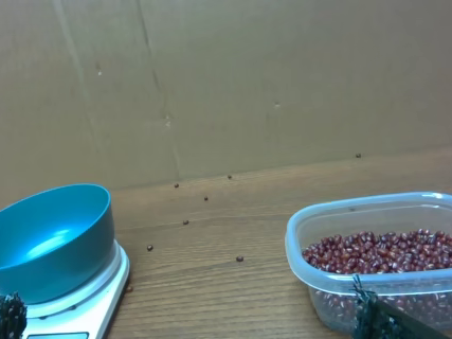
To center the white scale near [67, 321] on the tool axis, the gripper moves 127 millimeters left and 191 millimeters down.
The forward offset of the white scale from the gripper's fingertips along the gripper's pointing direction is 183 millimeters.
Depth-wise, along the approach, the blue bowl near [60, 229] lies in front of the fingers by 320 millimeters.
From the hand's current position, the blue bowl is to the left.
